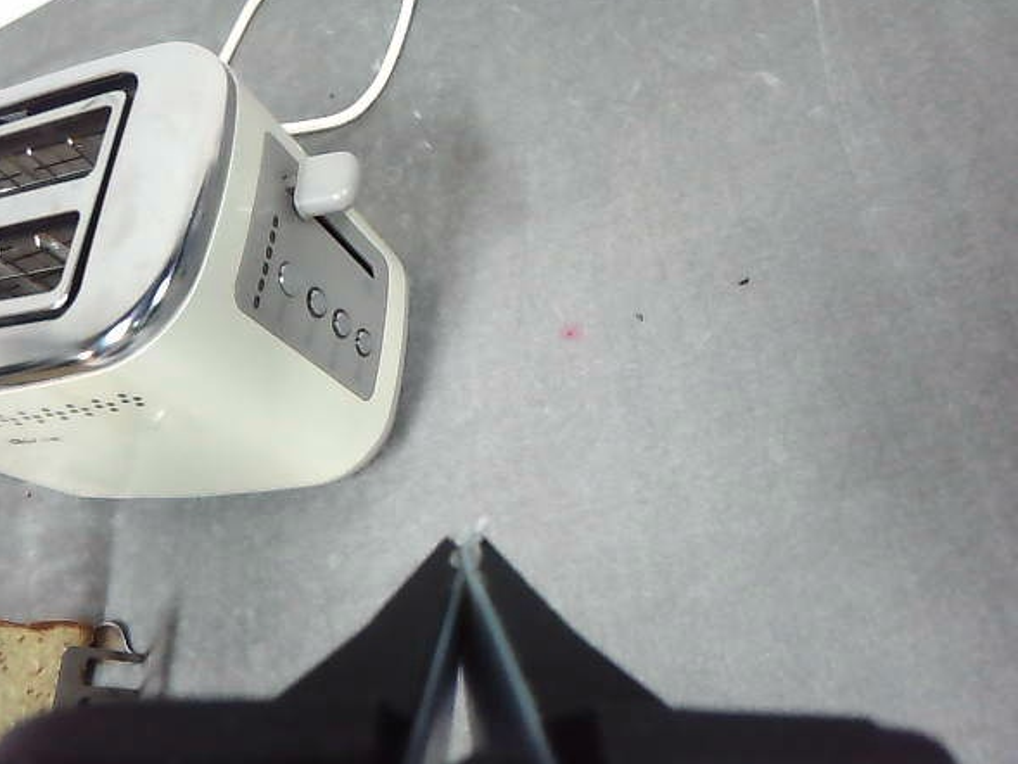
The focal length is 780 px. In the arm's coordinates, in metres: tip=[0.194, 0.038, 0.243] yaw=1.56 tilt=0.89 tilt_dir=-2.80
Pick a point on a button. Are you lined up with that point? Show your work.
Button: at (329, 182)
Going straight down, the gripper lands at: (690, 690)
Error right in the picture ≈ -0.105 m
Error up in the picture ≈ 0.189 m
Picture right, in the arm's axes = (cos(yaw), sin(yaw)) = (cos(1.56), sin(1.56)) = (0.011, 1.000)
Picture up, in the arm's axes = (-sin(yaw), cos(yaw)) = (-1.000, 0.011)
Move = error right × picture right + error up × picture up = -0.105 × (0.011, 1.000) + 0.189 × (-1.000, 0.011) = (-0.190, -0.103) m
New position = tip + move = (0.194, 0.038) + (-0.190, -0.103) = (0.004, -0.065) m
Distance to move = √((-0.190)² + (-0.103)²) = 0.216 m
Lined up (within 0.02 m)? 0.216 ≥ 0.02, so no
